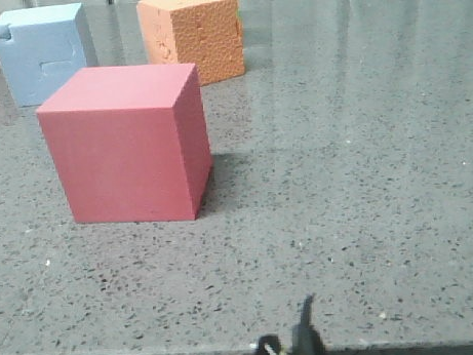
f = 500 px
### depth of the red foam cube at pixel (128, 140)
230 millimetres

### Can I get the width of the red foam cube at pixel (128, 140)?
83 millimetres

